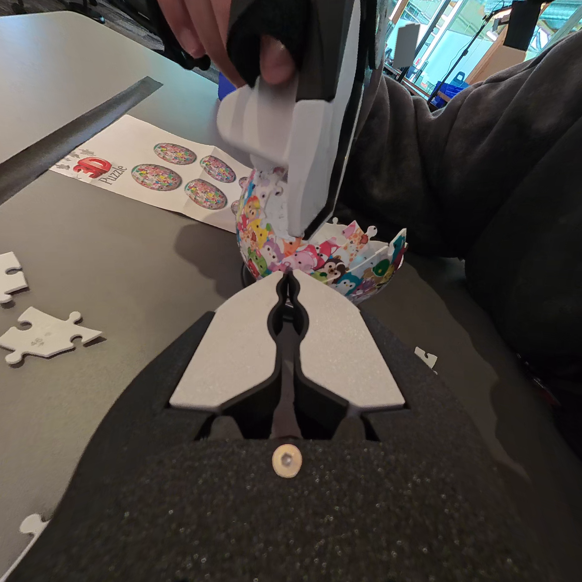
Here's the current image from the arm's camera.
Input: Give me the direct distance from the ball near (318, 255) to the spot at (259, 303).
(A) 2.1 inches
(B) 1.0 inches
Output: A
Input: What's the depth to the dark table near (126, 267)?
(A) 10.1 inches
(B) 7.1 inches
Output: B
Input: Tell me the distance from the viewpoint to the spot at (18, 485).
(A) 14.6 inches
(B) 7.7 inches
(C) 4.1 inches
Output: C
